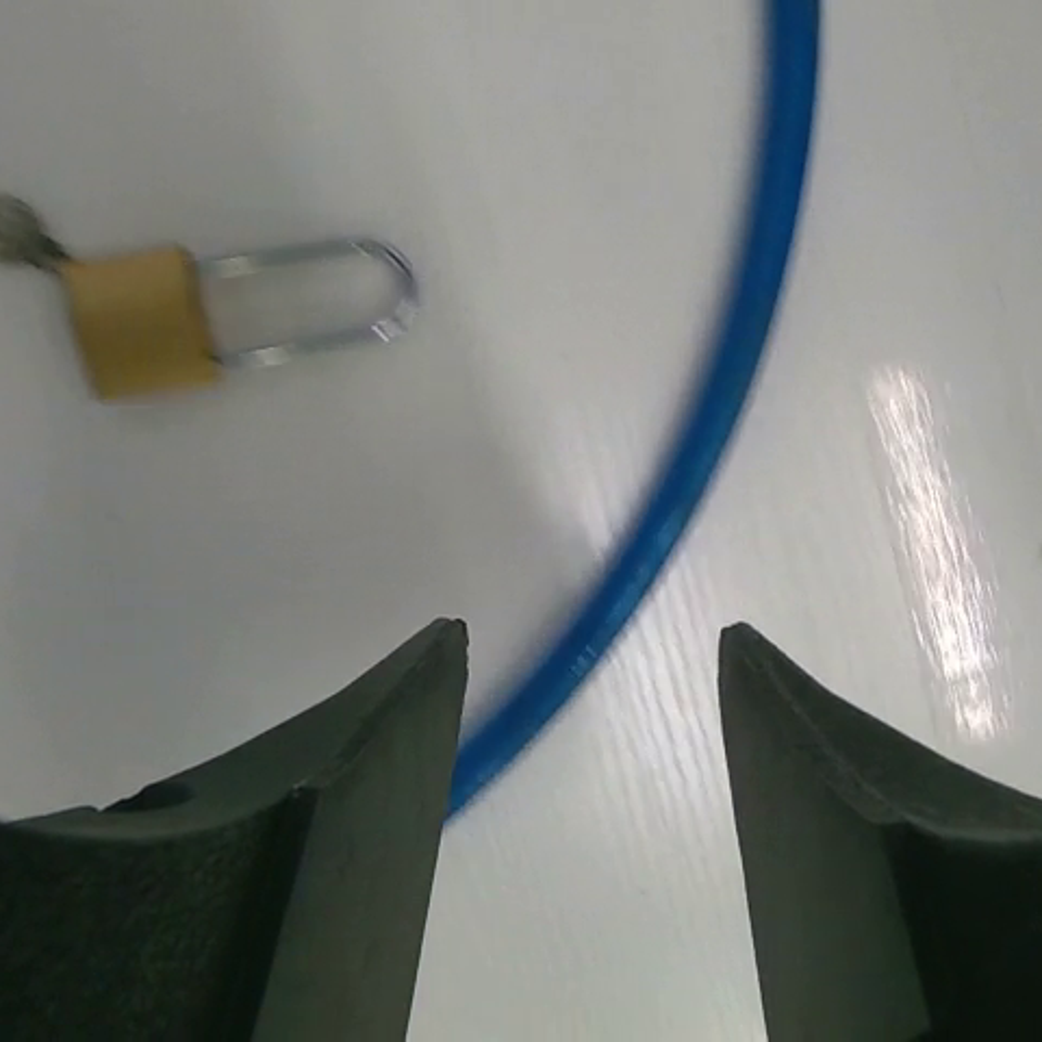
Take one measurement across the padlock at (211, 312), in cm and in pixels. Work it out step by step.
Real span ≈ 7.3 cm
Endpoints: (74, 332), (415, 284)
Span in the image = √((415 - 74)² + (332 - 284)²) = 344 px
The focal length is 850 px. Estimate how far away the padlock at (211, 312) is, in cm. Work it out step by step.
Depth = focal length · real span / span in the image = 850 · 7.3 / 344 = 18.0 cm
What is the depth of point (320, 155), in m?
0.19
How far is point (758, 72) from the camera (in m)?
0.21
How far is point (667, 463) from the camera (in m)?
0.21
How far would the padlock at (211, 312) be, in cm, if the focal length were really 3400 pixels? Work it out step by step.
Depth = focal length · real span / span in the image = 3400 · 7.3 / 344 = 72.2 cm
